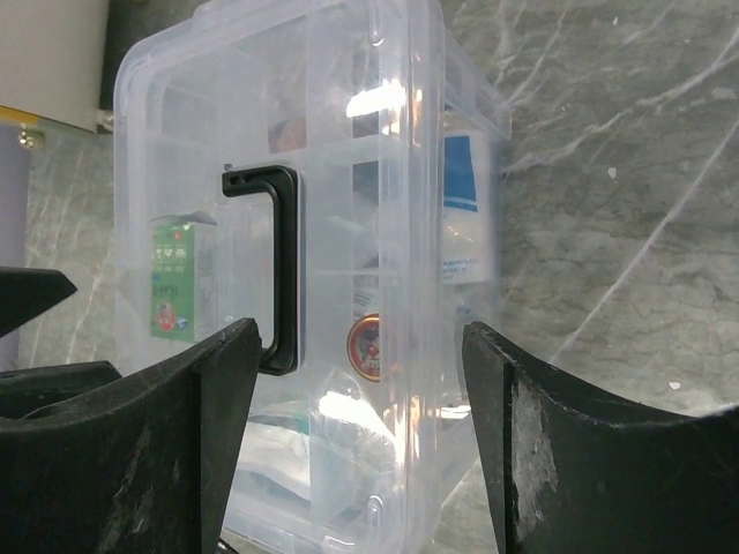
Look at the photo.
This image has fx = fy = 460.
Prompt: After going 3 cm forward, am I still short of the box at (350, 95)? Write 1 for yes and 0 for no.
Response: 1

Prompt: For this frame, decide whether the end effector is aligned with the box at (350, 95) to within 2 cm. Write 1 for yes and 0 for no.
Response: 0

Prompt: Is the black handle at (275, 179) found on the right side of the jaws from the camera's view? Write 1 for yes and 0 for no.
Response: 0

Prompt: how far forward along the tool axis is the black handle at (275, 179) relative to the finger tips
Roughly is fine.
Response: Approx. 5 cm

